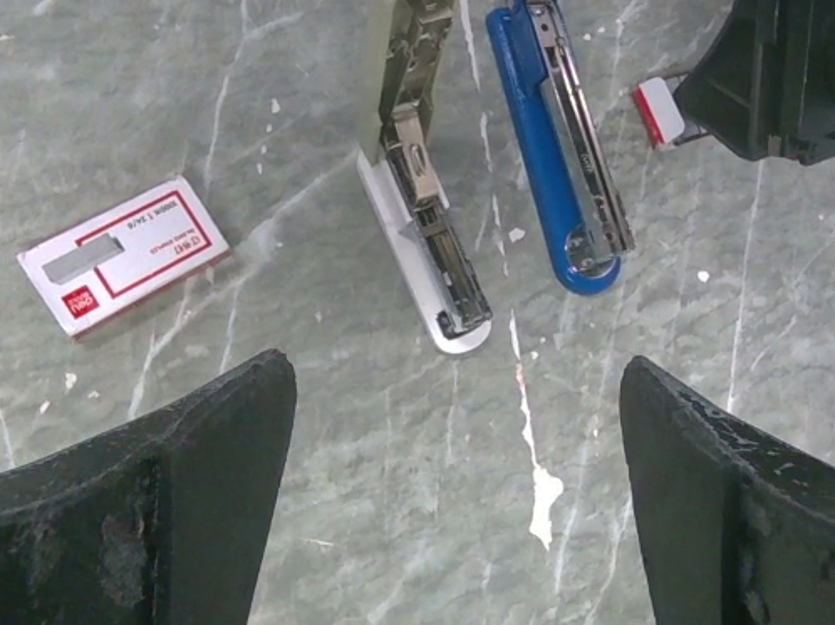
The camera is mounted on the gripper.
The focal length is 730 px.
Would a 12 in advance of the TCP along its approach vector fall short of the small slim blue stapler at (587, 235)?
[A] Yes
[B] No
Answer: [B] No
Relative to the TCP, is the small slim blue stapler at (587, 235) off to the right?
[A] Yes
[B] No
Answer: [A] Yes
